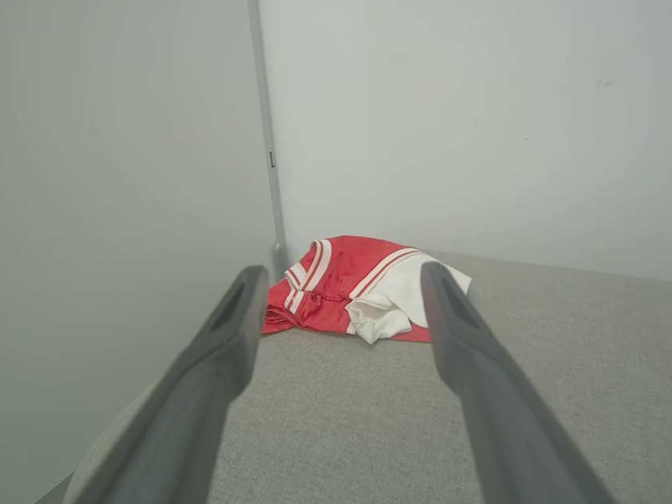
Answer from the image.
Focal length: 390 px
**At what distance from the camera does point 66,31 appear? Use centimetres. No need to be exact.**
It's 49 centimetres away.

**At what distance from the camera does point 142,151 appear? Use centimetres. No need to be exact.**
It's 61 centimetres away.

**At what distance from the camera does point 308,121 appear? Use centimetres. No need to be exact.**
It's 84 centimetres away.

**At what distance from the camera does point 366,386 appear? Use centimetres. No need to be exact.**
It's 33 centimetres away.

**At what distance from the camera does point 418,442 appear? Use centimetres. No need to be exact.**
It's 28 centimetres away.

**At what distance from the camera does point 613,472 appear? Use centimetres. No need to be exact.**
It's 24 centimetres away.

